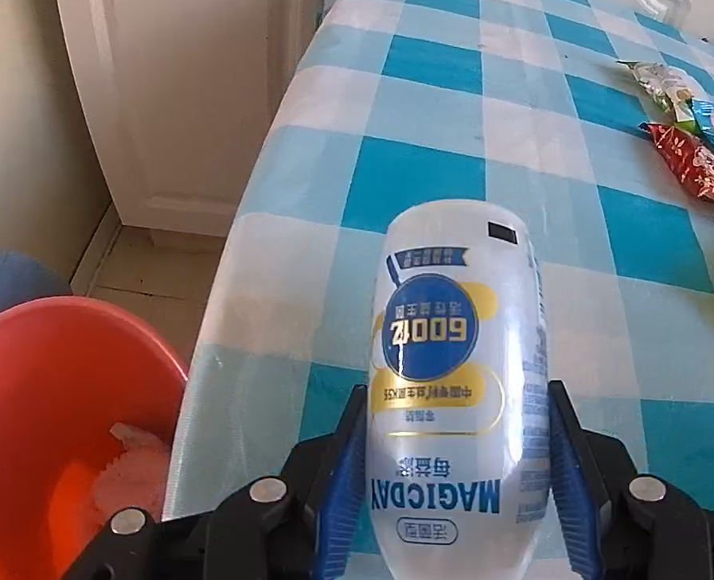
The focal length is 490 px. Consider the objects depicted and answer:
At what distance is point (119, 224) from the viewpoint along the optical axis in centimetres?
91.3

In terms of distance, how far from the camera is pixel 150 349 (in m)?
0.244

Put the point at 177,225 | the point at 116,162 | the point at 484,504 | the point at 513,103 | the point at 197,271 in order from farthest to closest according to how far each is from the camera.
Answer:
the point at 197,271
the point at 177,225
the point at 116,162
the point at 513,103
the point at 484,504

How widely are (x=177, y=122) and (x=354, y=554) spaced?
24.57 inches

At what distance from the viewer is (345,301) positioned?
163 mm

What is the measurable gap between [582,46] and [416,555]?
357 mm

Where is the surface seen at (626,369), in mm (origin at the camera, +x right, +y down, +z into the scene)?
(95, 30, 154)

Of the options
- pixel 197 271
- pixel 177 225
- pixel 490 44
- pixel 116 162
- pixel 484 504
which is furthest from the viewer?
pixel 197 271

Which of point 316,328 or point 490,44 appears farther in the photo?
point 490,44

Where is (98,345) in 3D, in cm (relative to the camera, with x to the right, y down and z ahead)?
(-15.7, 3.3, 26.2)

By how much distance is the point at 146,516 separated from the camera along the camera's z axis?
0.246 feet

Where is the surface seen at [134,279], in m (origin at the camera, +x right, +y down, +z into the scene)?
(-0.424, -0.016, 0.855)

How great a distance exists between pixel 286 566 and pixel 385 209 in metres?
0.144

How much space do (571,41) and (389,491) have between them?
34.8 cm

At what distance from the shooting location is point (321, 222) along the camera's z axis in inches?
7.17

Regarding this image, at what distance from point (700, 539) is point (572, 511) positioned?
0.090 feet

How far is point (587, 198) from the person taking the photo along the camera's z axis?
20.3cm

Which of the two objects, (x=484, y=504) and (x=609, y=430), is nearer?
(x=484, y=504)

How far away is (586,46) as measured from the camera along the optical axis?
306mm

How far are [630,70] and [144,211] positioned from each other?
0.738 meters

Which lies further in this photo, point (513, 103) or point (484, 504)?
point (513, 103)

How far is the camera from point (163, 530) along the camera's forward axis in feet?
0.253

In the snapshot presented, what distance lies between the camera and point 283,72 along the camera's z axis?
53.1 centimetres
